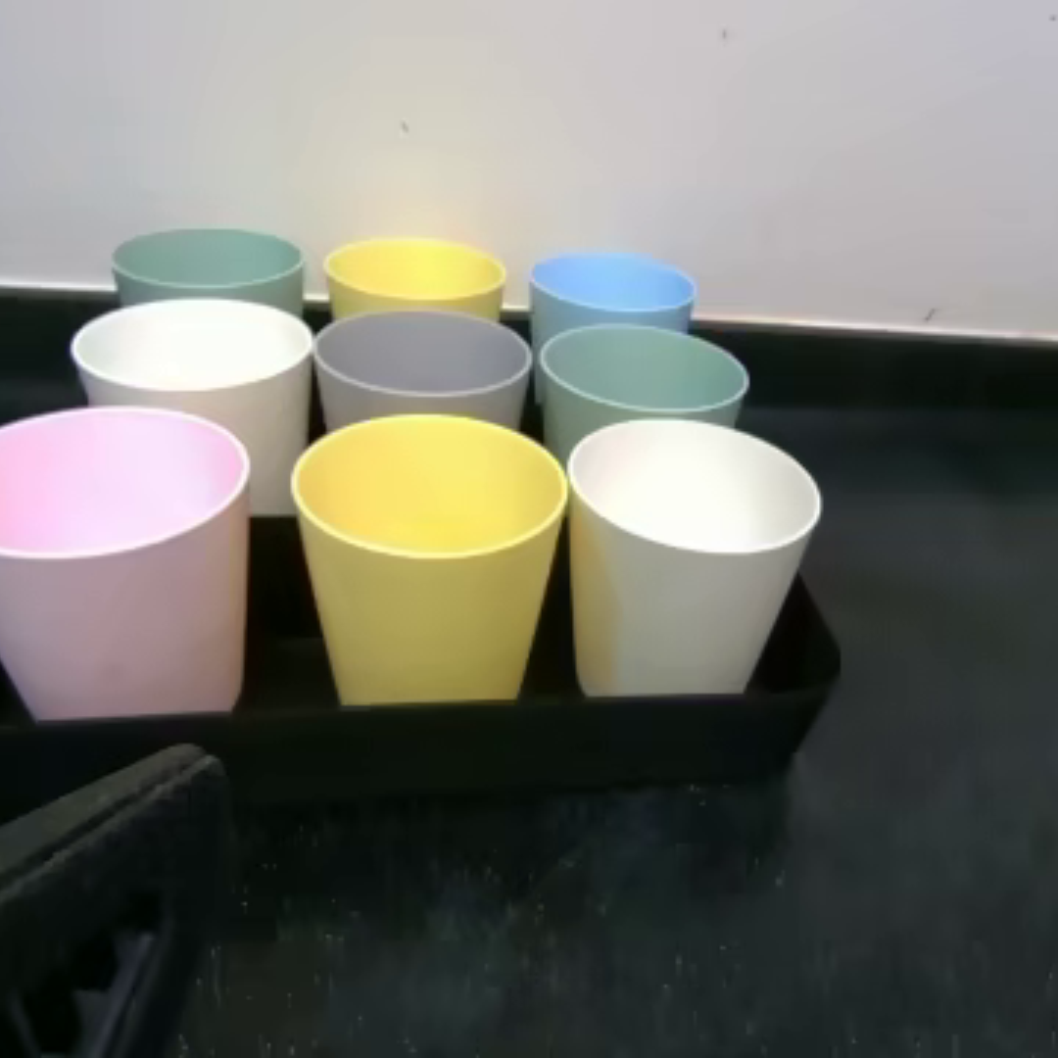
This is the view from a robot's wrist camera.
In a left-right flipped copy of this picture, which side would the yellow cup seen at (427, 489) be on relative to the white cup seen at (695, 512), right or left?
right
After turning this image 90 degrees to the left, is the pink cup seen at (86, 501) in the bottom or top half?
bottom
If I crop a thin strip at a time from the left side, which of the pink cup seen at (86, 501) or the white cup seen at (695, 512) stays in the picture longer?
the white cup
